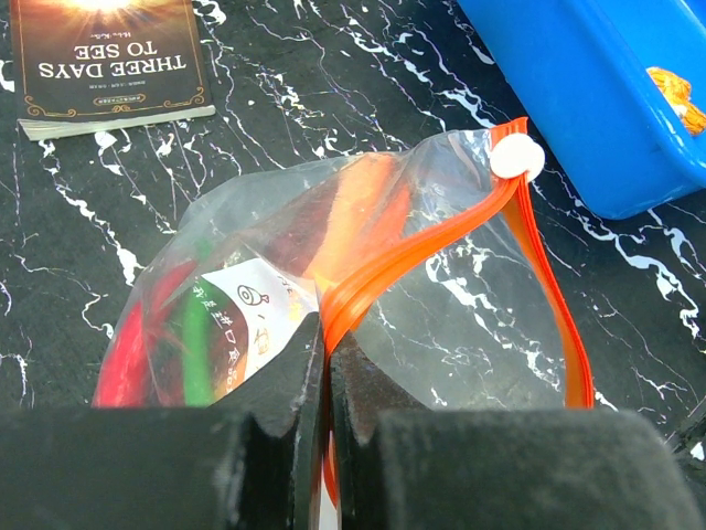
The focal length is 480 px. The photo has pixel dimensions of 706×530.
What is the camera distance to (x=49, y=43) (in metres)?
0.371

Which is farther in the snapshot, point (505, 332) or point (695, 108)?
point (695, 108)

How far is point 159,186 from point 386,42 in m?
0.247

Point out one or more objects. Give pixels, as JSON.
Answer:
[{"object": "orange slice", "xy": [360, 221]}, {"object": "green stick", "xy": [195, 331]}, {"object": "zipper", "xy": [426, 248]}, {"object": "chili", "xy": [134, 342]}]

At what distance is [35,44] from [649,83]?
446 mm

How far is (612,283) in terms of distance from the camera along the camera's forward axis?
0.396 meters

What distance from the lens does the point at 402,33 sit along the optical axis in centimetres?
45.2

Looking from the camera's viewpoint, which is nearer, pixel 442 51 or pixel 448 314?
pixel 448 314

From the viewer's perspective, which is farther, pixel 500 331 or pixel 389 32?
pixel 389 32

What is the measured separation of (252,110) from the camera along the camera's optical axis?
15.69 inches

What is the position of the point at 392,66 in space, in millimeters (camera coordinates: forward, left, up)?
(437, -35, 180)

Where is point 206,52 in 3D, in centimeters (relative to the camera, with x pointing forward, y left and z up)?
(41.1, 12.8, 18.5)

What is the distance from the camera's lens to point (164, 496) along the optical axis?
0.105 feet

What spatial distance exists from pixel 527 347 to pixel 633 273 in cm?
12.0

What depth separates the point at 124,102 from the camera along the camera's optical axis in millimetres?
372

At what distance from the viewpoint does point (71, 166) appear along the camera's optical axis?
0.357 metres

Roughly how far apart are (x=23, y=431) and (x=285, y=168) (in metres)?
0.363

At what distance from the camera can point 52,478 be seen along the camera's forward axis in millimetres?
31
